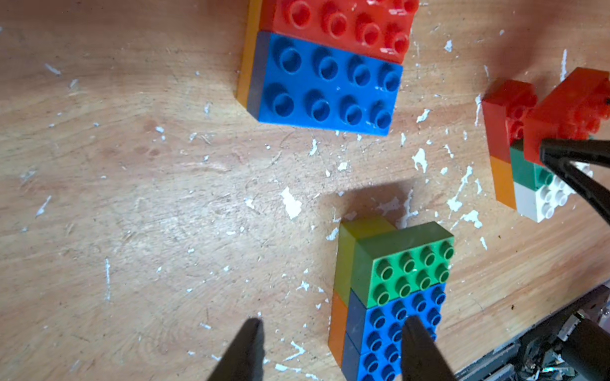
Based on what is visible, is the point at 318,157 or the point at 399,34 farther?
the point at 318,157

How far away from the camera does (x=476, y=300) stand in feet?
1.085

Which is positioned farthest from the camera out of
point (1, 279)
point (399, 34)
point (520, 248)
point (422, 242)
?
point (520, 248)

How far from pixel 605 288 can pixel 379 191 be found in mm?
481

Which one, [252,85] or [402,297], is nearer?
[252,85]

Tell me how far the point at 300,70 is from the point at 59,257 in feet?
0.427

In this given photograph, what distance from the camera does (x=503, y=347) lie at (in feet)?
1.310

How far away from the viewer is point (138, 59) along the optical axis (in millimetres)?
139

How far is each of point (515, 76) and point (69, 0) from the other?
0.273 m

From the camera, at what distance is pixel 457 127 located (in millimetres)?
231

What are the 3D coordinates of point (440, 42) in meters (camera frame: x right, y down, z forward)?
(0.086, -0.088, 0.197)

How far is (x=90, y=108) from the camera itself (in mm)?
140

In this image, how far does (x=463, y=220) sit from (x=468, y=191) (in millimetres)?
25

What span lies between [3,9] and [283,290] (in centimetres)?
18.0

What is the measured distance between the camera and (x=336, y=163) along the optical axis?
0.657 ft

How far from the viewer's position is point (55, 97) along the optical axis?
5.28 inches

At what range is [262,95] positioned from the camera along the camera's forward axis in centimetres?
12.6

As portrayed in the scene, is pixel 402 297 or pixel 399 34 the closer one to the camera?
pixel 399 34

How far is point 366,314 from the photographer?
203 millimetres

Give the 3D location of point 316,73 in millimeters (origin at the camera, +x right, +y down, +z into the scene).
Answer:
(5, -44, 128)

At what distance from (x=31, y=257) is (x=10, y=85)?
68mm

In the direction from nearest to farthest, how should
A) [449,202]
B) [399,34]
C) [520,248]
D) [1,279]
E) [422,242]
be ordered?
[399,34], [1,279], [422,242], [449,202], [520,248]

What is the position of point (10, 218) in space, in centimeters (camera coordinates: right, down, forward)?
(-11.6, 0.9, 14.6)
